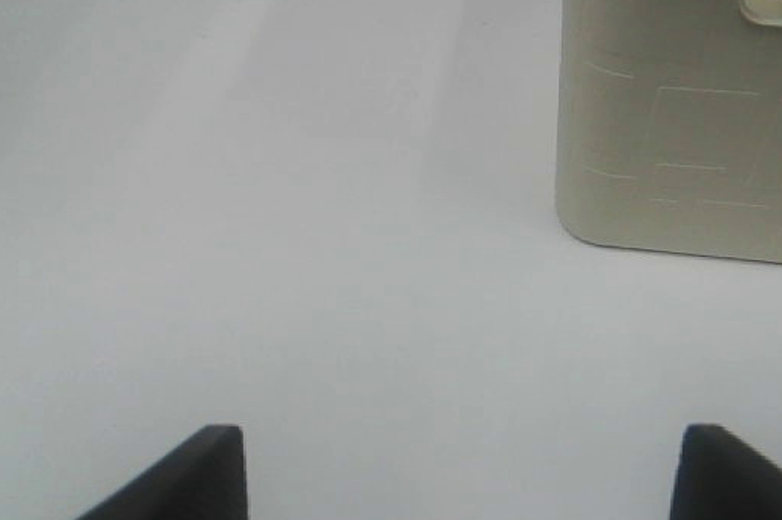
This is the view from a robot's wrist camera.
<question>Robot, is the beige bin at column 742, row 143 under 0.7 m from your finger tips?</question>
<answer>yes</answer>
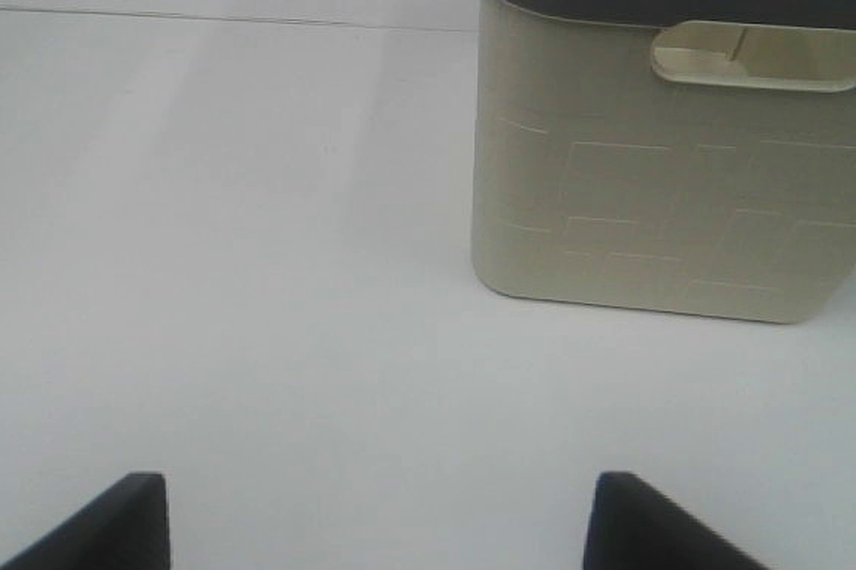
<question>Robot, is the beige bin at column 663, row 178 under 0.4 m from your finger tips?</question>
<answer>yes</answer>
